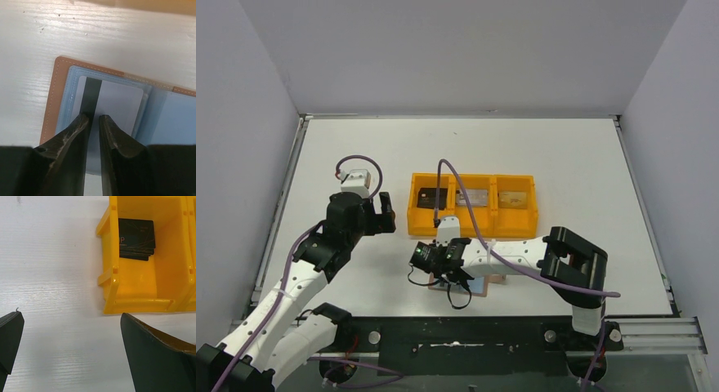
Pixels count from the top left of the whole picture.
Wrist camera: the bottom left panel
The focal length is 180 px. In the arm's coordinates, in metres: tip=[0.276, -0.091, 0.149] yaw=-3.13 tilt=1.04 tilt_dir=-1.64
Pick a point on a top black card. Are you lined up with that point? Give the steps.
Top black card: at (137, 233)
Spot straight below the gripper: (62, 318)
Gap right in the image: about 0.128 m
Gap up in the image: about 0.150 m
Image right, in the arm's axes = (cos(yaw), sin(yaw)) = (cos(-3.13), sin(-3.13)) = (-1.000, -0.012)
Image up, in the arm's axes = (-sin(yaw), cos(yaw)) = (0.012, -1.000)
Move = gap right * image right + gap up * image up = 0.128 * (-1.000, -0.012) + 0.150 * (0.012, -1.000) = (-0.126, -0.152) m
New position = tip + move = (0.276, -0.091) + (-0.126, -0.152) = (0.150, -0.243) m
Distance to move = sqrt((-0.126)^2 + (-0.152)^2) = 0.197 m
Lined up (within 0.02 m)? 0.197 >= 0.02, so no
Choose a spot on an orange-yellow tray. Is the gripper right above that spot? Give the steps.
Orange-yellow tray: at (113, 273)
Spot straight below the gripper: (62, 318)
Gap right in the image: about 0.062 m
Gap up in the image: about 0.056 m
Image right, in the arm's axes = (cos(yaw), sin(yaw)) = (cos(-3.13), sin(-3.13)) = (-1.000, -0.012)
Image up, in the arm's axes = (-sin(yaw), cos(yaw)) = (0.012, -1.000)
Move = gap right * image right + gap up * image up = 0.062 * (-1.000, -0.012) + 0.056 * (0.012, -1.000) = (-0.061, -0.057) m
New position = tip + move = (0.276, -0.091) + (-0.061, -0.057) = (0.215, -0.148) m
Distance to move = sqrt((-0.061)^2 + (-0.057)^2) = 0.083 m
Lined up (within 0.02 m)? 0.083 >= 0.02, so no
